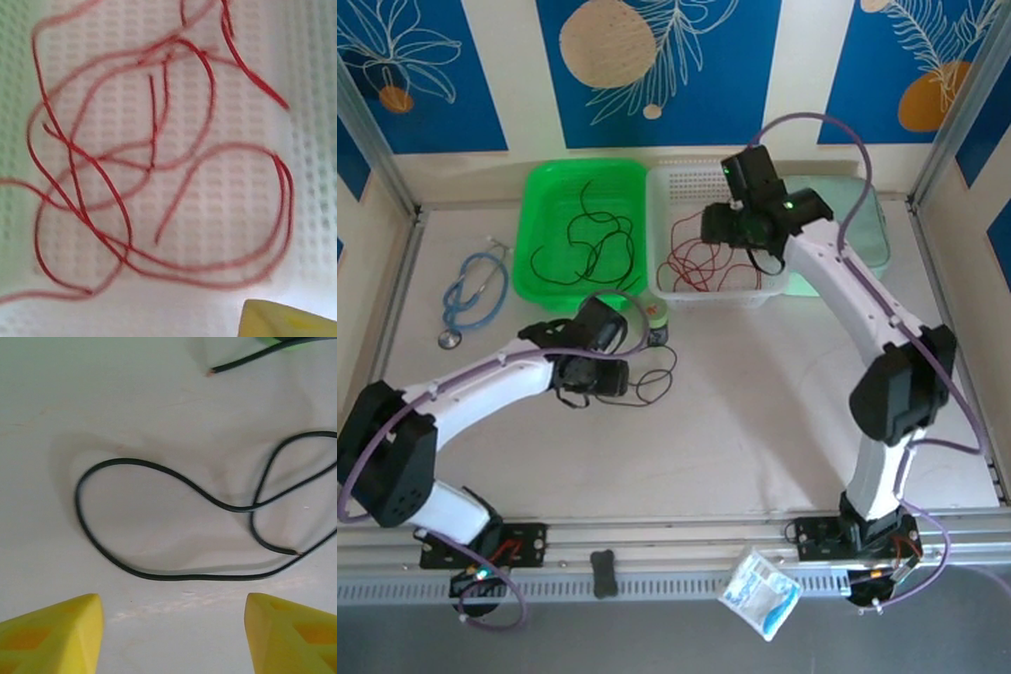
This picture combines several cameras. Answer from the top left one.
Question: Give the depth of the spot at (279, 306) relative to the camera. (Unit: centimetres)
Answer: 9.1

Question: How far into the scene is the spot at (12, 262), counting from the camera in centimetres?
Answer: 31.1

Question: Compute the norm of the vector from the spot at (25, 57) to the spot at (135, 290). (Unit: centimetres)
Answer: 19.9

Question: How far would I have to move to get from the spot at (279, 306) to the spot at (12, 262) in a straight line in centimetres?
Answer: 26.1

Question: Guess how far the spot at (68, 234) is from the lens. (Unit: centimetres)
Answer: 32.3

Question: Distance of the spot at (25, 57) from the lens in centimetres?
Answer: 34.3

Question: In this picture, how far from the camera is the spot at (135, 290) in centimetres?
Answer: 31.8

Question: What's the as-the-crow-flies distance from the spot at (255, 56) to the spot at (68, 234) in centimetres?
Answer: 19.3

